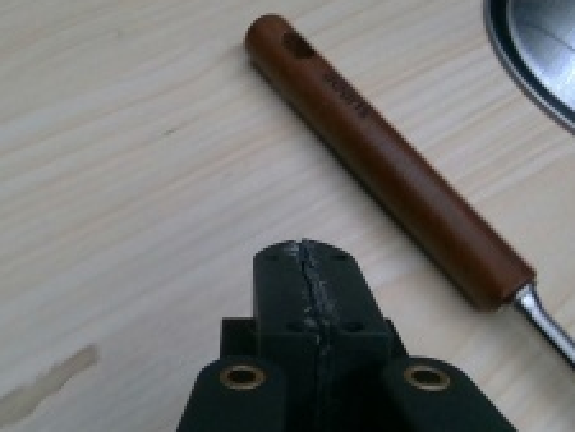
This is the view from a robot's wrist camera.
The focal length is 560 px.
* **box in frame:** N
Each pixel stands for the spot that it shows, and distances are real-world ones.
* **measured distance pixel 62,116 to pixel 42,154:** 1.7 centimetres
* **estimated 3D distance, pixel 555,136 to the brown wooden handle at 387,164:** 7.4 centimetres
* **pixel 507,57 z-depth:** 22.2 centimetres
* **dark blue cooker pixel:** Not visible
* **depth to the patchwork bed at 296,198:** Can't see any patchwork bed
